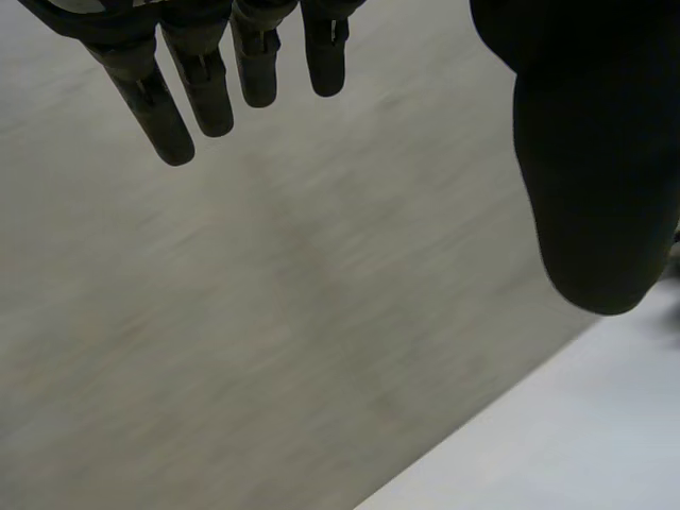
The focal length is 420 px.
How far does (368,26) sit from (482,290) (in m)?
0.545

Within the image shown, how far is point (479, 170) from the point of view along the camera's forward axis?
0.809m

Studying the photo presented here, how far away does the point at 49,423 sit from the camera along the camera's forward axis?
21.77 inches

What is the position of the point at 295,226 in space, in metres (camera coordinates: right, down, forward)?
(-0.074, -0.052, 0.690)

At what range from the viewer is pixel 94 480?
0.557 m

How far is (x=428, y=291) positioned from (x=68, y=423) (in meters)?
0.578

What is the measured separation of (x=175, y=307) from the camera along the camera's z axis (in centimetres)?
61.8

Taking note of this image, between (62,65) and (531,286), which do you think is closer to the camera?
(62,65)

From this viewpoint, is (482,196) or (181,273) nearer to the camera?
(181,273)

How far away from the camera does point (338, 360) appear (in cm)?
67.5

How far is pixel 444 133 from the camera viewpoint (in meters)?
0.800

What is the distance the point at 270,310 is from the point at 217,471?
24.3 cm

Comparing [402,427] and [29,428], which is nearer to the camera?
[29,428]

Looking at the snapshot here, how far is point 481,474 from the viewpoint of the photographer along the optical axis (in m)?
0.556

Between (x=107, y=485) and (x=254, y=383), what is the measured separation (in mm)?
231

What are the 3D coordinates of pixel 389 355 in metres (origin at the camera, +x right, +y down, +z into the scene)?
(0.081, 0.163, 0.701)

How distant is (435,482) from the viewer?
23.31 inches

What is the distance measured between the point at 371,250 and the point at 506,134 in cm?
38.9

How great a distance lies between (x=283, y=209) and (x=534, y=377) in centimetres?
53.3

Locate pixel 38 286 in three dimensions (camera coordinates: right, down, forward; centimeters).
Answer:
(-41.9, 3.9, 57.3)

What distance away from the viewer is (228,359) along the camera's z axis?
628 mm
